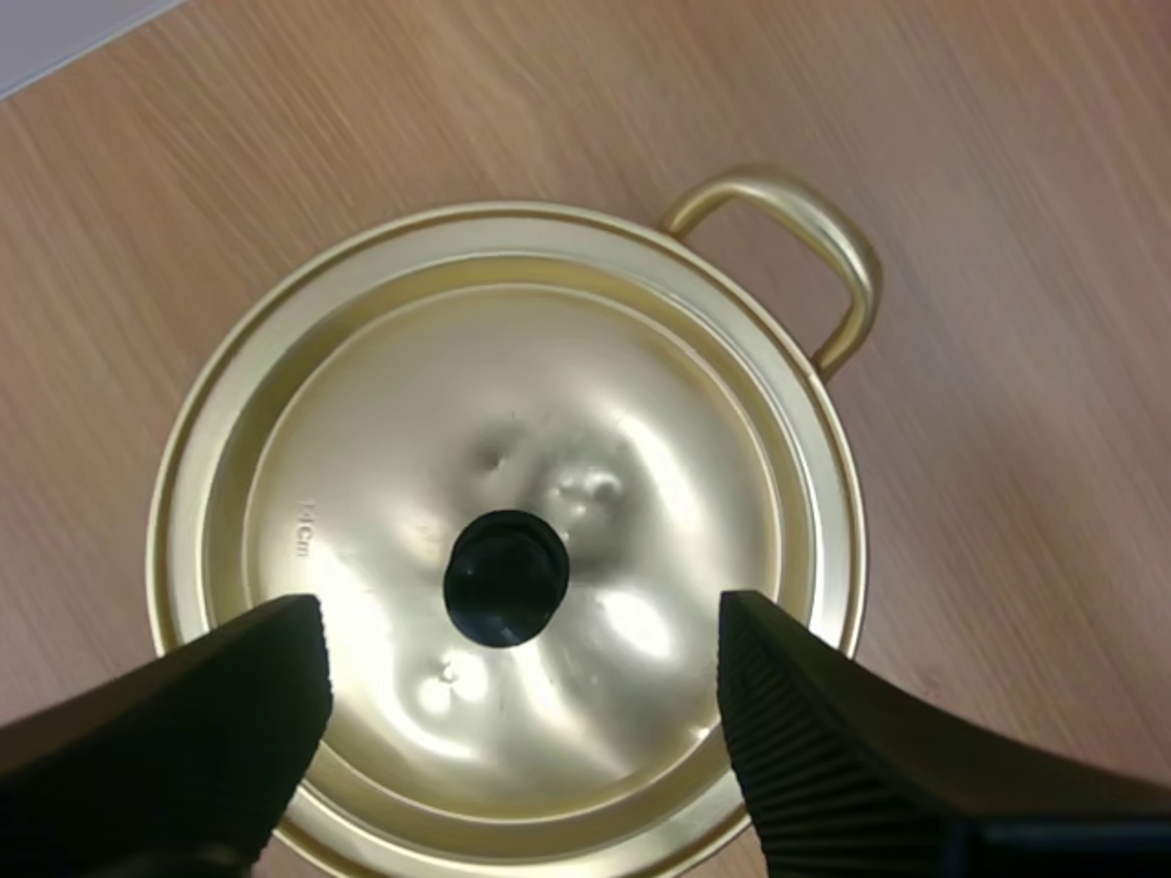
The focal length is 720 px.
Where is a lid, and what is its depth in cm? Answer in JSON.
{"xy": [509, 430], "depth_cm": 17.4}
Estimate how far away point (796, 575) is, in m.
0.174
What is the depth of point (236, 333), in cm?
16.5
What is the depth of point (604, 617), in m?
0.171
